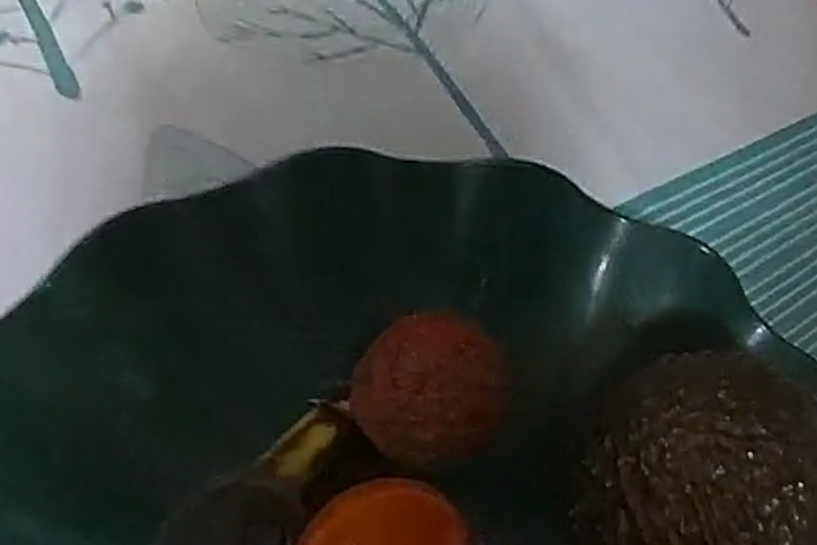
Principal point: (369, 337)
Tell me the coordinates of the dark avocado in the camera's frame of reference, where the axes are x forward, y left, z up, in centimeters.

12.7, -5.7, -2.7

Output the position of the red lychee relative to the camera: x, y, z in centimeters, axes x forward, y left, z up.

15.7, -1.1, -0.7

